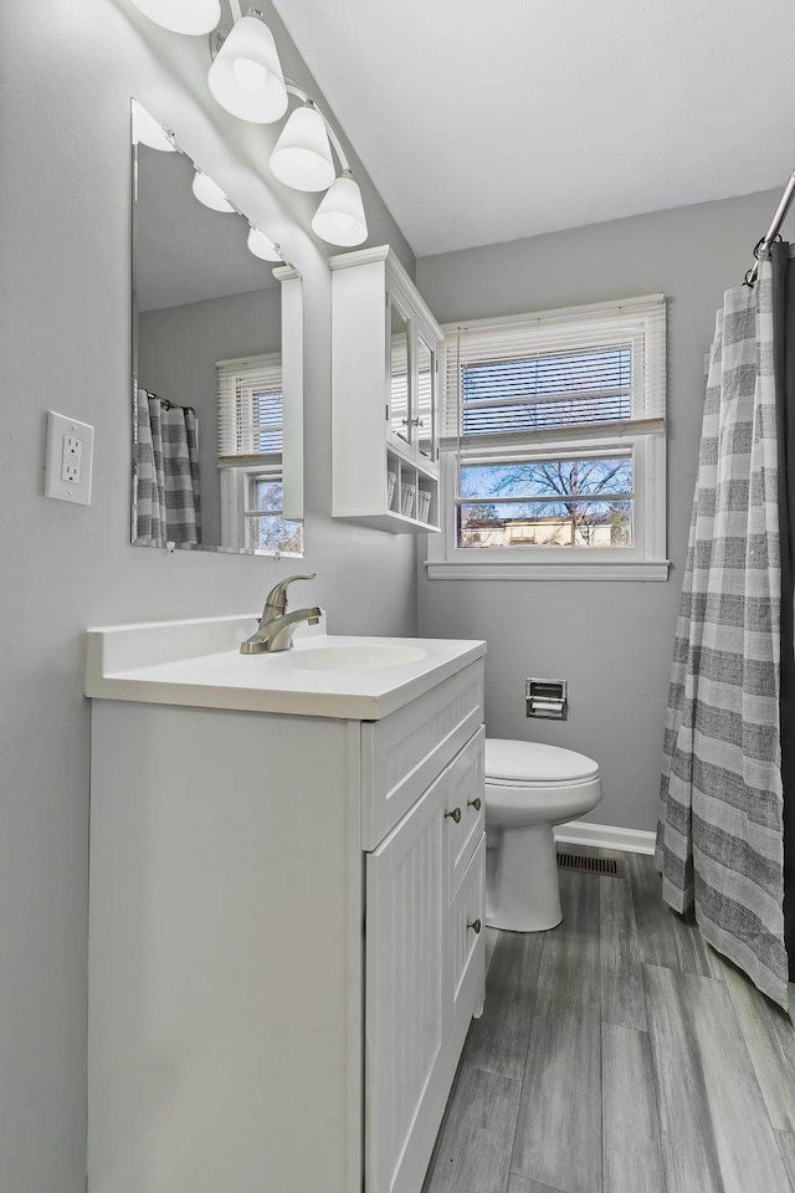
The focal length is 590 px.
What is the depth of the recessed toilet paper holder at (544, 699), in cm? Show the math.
Edge pixels: (547, 679), (547, 720)
Actual size ~ 16.9 cm
Size in the image = 720 - 679 = 41 px
Distance from the camera = focal length * actual size / size in the image = 590 * 16.9 / 41 = 243.2 cm
